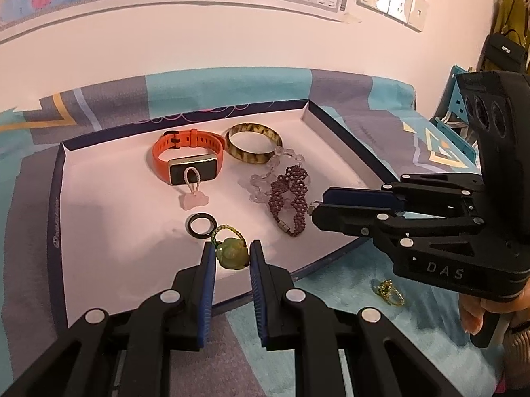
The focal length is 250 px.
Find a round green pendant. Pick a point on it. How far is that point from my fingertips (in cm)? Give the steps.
Where the fingertips would meet: pixel (230, 250), depth: about 13.1 cm
Round green pendant: pixel (231, 252), depth: about 12.0 cm
Forward = object depth - fingertip depth = 12.0 - 13.1 = -1.1 cm
Right of the fingertips: about 0.1 cm
Down from the fingertips: about -0.2 cm
Total distance = sqrt(forward^2 + right^2 + down^2) = sqrt((-1.1)^2 + 0.1^2 + (-0.2)^2) = 1.1 cm
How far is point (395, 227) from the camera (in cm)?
10.8
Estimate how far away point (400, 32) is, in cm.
36.2
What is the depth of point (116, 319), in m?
0.068
